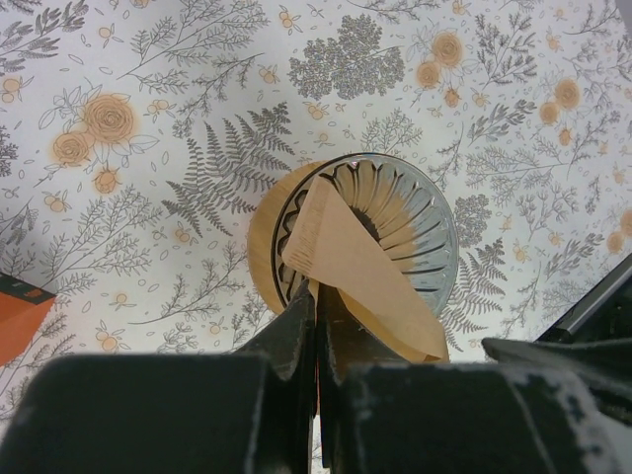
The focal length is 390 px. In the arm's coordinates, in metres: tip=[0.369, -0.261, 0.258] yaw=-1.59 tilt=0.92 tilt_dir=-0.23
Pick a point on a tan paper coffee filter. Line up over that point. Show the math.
Tan paper coffee filter: at (355, 276)
Spot straight below the gripper: (255, 263)
Error right in the picture ≈ 0.015 m
Error up in the picture ≈ 0.005 m (measured parallel to the ground, though from here the point appears below the landing spot)
Picture right, in the arm's axes = (cos(yaw), sin(yaw)) = (cos(-1.59), sin(-1.59)) = (-0.019, -1.000)
Picture up, in the arm's axes = (-sin(yaw), cos(yaw)) = (1.000, -0.019)
Move = error right × picture right + error up × picture up = 0.015 × (-0.019, -1.000) + 0.005 × (1.000, -0.019) = (0.005, -0.015) m
Target = tip + move = (0.369, -0.261) + (0.005, -0.015) = (0.374, -0.276) m
Distance to move = √(0.005² + (-0.015)²) = 0.016 m
Lined up already (within 0.02 m)? 0.016 < 0.02, so yes
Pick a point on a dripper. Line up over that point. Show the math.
Dripper: at (405, 217)
Spot straight below the gripper: (255, 263)
Error right in the picture ≈ 0.074 m
Error up in the picture ≈ 0.034 m
Picture right, in the arm's axes = (cos(yaw), sin(yaw)) = (cos(-1.59), sin(-1.59)) = (-0.019, -1.000)
Picture up, in the arm's axes = (-sin(yaw), cos(yaw)) = (1.000, -0.019)
Move = error right × picture right + error up × picture up = 0.074 × (-0.019, -1.000) + 0.034 × (1.000, -0.019) = (0.033, -0.075) m
Target = tip + move = (0.369, -0.261) + (0.033, -0.075) = (0.402, -0.336) m
Distance to move = √(0.033² + (-0.075)²) = 0.082 m
Lined up already (within 0.02 m)? 0.082 ≥ 0.02, so no
